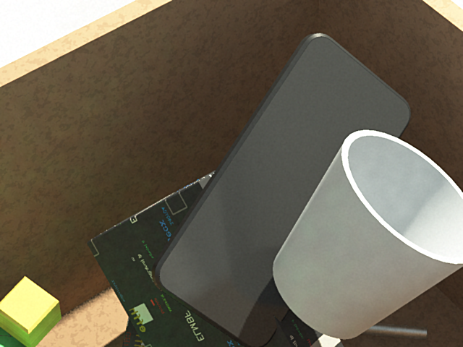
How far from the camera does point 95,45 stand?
61.5 centimetres

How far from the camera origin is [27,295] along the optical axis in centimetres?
63.5

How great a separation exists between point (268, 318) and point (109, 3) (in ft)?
1.428

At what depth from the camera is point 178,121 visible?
704 millimetres

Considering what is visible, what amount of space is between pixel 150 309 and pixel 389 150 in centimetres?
16.5

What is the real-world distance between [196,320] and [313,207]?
119mm

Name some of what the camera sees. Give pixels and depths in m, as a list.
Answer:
- phone [271,188]: 0.590 m

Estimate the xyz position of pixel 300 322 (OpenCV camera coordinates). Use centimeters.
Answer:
(3.6, 7.8, 60.9)

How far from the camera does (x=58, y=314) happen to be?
0.647 meters

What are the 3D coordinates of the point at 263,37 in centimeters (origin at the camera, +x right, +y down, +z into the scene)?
(1.9, -8.2, 70.4)

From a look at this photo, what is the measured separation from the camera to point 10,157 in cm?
62.9

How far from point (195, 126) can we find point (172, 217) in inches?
4.72

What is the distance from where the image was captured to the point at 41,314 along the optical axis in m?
0.629

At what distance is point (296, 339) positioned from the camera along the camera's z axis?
1.975ft

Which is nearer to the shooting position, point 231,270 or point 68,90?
point 231,270

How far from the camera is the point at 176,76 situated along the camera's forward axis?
67.5 centimetres

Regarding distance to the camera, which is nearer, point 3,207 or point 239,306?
point 239,306

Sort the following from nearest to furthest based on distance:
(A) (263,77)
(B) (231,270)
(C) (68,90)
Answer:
(B) (231,270) < (C) (68,90) < (A) (263,77)
